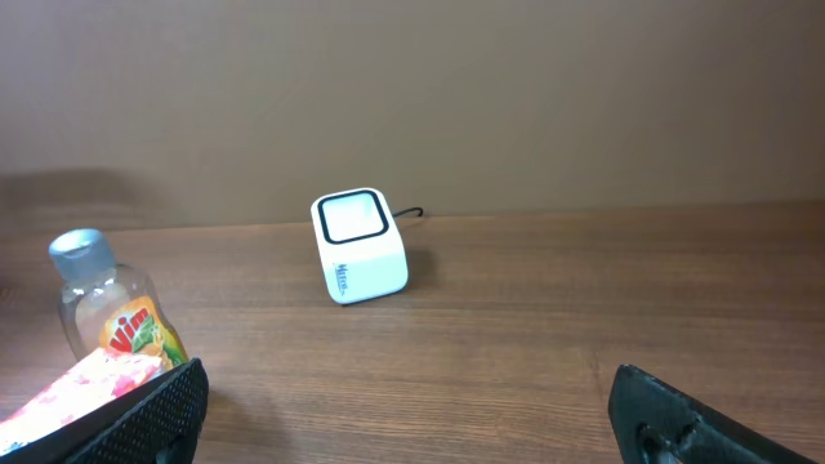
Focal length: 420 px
> If a gripper meant to grasp the rightmost of the white scanner or the bottle at [112, 317] in the image slipped onto the other one, which did it end up grasping?
the bottle
> Sweeping the gripper from the image's left edge toward its right edge, which object does it meet first, the white scanner or the bottle at [112, 317]?
the bottle
> For an observer way out past the bottle at [112, 317] and the white scanner, facing the camera, which would be the background object, the bottle at [112, 317] or the white scanner?
the bottle
> Which is nearer to bumping into the bottom border of the picture: the white scanner or the bottle at [112, 317]?
the bottle
